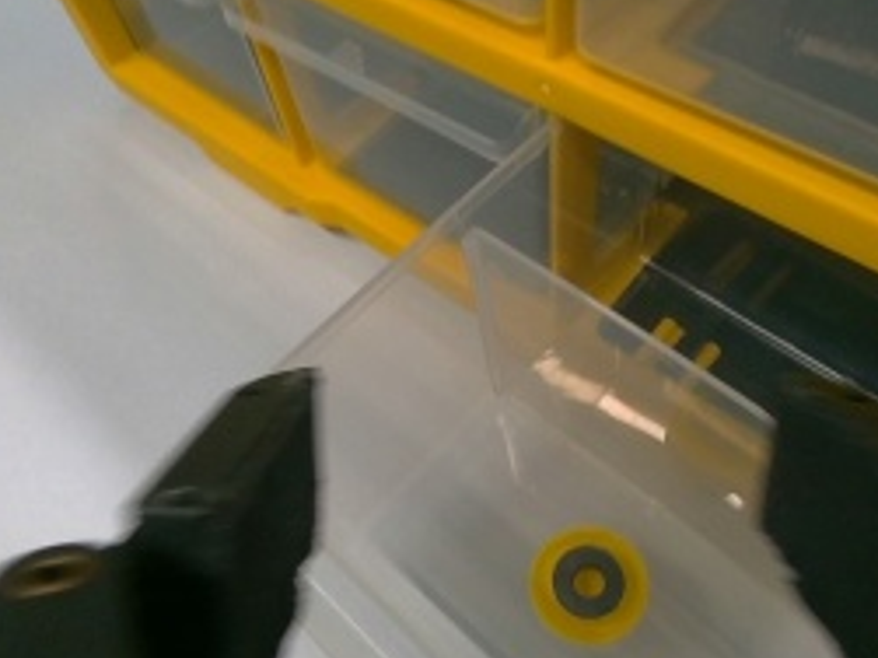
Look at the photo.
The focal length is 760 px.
(1) What depth would a depth sensor at the camera report for the yellow disc near (589, 575)? Answer in a sentence.
Solution: Measured from the camera, the yellow disc near (589, 575) is 19.3 centimetres away.
(2) In the real world, how wide is the yellow disc near (589, 575)? Answer in a sentence.
Solution: The real width of the yellow disc near (589, 575) is roughly 3.0 centimetres.
